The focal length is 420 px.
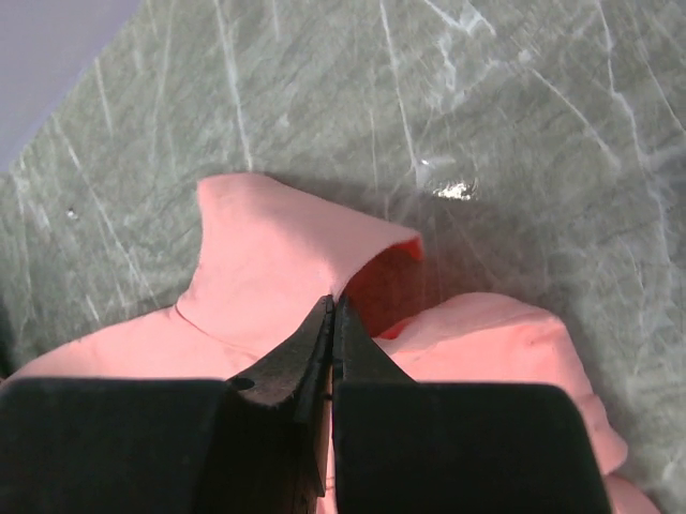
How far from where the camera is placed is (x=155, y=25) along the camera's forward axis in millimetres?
297

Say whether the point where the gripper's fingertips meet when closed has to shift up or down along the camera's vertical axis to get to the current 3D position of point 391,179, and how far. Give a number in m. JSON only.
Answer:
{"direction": "up", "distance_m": 0.060}

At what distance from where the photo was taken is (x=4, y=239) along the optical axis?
50.3 centimetres

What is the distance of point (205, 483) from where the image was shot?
3.1 centimetres

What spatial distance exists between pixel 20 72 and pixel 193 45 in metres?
0.166

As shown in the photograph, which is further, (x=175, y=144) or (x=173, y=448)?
(x=175, y=144)

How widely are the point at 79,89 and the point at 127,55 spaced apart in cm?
7.4

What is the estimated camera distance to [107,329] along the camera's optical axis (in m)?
0.388

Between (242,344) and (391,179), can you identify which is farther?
(242,344)

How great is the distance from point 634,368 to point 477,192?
110 millimetres

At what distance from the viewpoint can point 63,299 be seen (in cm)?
46.2

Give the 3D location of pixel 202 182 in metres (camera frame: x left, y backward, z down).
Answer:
(0.106, -0.297, -0.051)

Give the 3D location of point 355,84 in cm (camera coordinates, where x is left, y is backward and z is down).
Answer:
(-0.2, -23.1, -9.4)

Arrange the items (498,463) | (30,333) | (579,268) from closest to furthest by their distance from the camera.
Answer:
(498,463), (579,268), (30,333)

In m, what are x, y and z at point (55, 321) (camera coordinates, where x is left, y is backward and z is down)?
(0.346, -0.486, 0.078)

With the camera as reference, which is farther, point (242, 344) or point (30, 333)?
point (30, 333)

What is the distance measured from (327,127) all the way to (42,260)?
0.407 meters

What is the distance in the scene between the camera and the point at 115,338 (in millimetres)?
379

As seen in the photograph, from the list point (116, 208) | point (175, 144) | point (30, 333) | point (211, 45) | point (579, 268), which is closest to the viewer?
point (579, 268)

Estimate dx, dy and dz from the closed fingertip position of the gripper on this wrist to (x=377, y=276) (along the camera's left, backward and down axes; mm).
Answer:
(-21, -100, -5)

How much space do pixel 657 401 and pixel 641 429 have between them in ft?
0.057

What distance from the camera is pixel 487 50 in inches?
7.65

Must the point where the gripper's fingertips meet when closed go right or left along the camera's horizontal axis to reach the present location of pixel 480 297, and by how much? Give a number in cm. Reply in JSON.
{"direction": "right", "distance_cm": 6.9}

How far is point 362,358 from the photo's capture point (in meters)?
0.090

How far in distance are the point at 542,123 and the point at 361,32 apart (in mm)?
106

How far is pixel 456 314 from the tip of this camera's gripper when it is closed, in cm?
7.9

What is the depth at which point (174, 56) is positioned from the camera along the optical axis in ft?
0.968
